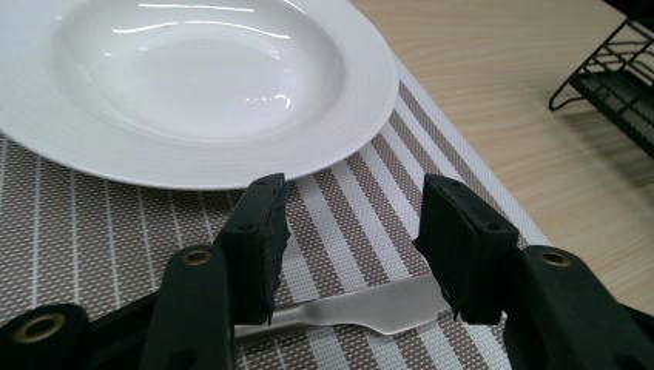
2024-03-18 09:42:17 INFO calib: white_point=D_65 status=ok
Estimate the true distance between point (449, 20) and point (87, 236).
14.3 inches
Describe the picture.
A black two-fingered gripper is over a metal knife on a striped placemat, with a white plate beside it and a black wire rack on the wooden table.
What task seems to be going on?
Picking up or placing a knife
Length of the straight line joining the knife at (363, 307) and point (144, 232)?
3.9 inches
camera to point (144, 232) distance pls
5.7 inches
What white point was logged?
D_65
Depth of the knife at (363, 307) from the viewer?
5.6 inches
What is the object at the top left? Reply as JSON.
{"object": "white plate"}
